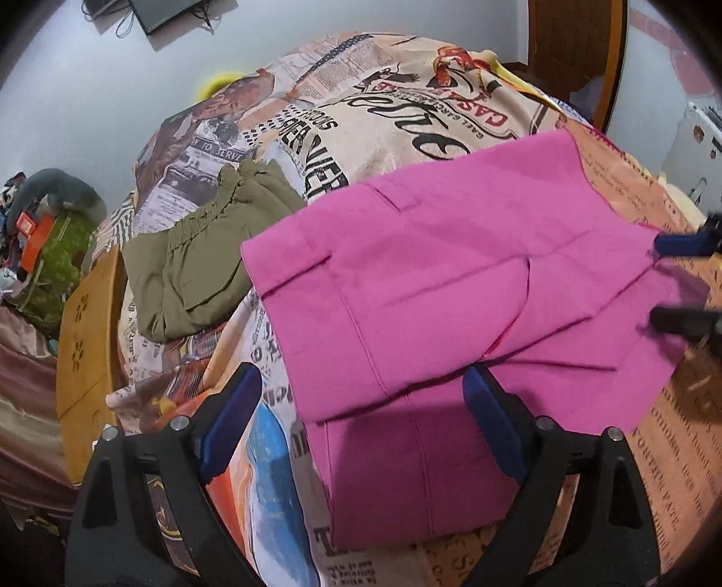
Question: So how far away from us is pixel 257,427 in this picture? A rough figure will do.
Answer: approximately 16 centimetres

Question: Pixel 439,158 and the blanket seen at 406,104: which one is nearer to the camera?
Answer: pixel 439,158

Question: Does the gap between the lens and pixel 519,108 exceed 20 centimetres? Return a boolean.
Answer: true

Question: Work out how far pixel 345,520 is from the camera's viewpoint. A rough figure will do.
Answer: approximately 9 centimetres

Question: Pixel 258,314 and the blanket seen at 406,104: distance? A rough figure will do.
Answer: approximately 30 centimetres

Question: Tell me the distance between the camera and pixel 423,291. A rough figure will do.
Answer: approximately 13 centimetres

Question: How far is pixel 258,314 from me, looking through this camera? A rough figure will do.
Answer: approximately 25 centimetres

